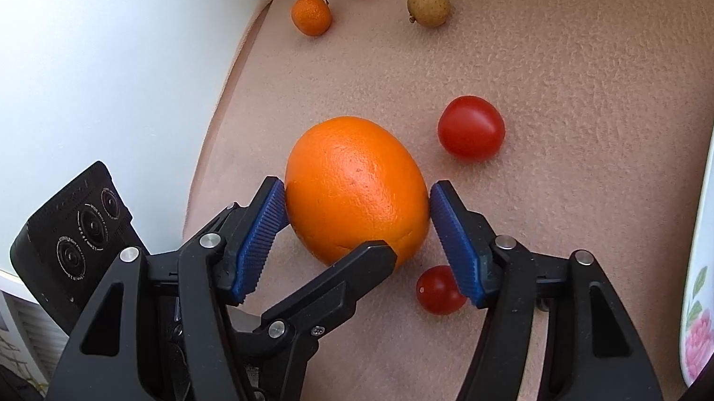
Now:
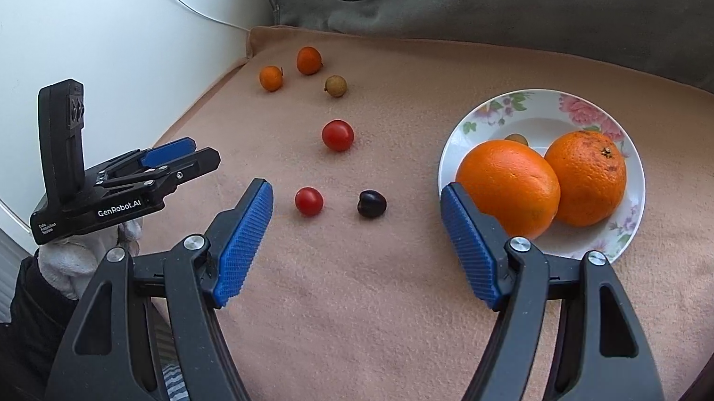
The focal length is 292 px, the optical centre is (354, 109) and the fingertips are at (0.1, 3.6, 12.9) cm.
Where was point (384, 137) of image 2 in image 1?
[562, 117]
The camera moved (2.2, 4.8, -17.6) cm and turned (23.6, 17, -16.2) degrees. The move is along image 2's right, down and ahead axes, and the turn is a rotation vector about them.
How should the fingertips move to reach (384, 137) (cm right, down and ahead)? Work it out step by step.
In image 1: (562, 117)
Lens distortion: noticeable, but triangulation still works here
Without the rotation = (562, 117) rotated by (-23.6, -17, 16.2) degrees = (443, 282)
Shift in y = 282 - 137 = 145 px
Pixels from centre = 282 - 109 = 173 px
Depth = (focal length * move down - pixels from centre * move ahead) / shift = (292 * 4.8 - 173 * (-17.6)) / 145 = (1401.6 - (-3044.8)) / 145 = 4446.4 / 145 = 30.7 cm
Right of the camera = (x - centre x) * depth / focal length = (384 - 354) * 30.7 / 292 = 3.2 cm
Down from the camera = (y - centre y) * depth / focal length = (137 - 109) * 30.7 / 292 = 2.9 cm
From the fingertips = (right, down, depth) - fingertips = (3.2, 2.9, 30.7) - (0.1, 3.6, 12.9) = (3.1, -0.7, 17.8) cm
Between the fingers? no
